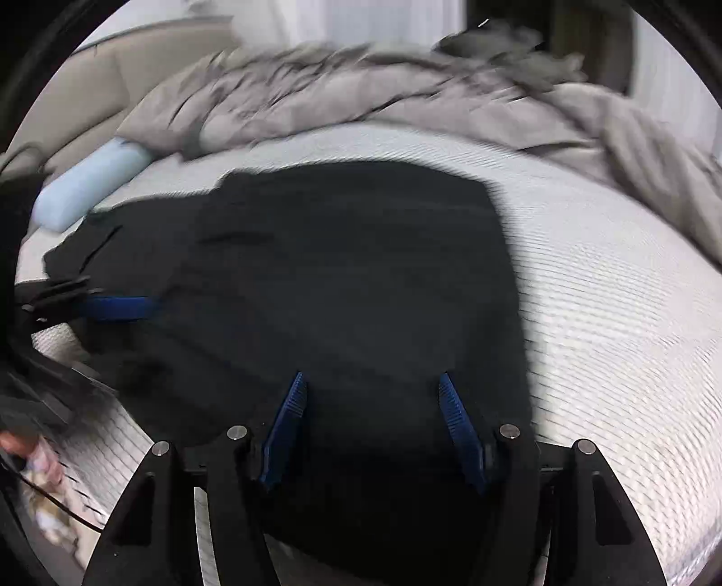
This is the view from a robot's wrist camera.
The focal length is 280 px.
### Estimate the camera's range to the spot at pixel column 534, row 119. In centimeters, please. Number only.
37.7

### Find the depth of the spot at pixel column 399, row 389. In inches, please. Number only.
5.0

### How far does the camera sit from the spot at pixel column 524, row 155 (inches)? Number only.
15.4

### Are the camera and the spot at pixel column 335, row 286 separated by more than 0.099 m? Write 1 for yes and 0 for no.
1

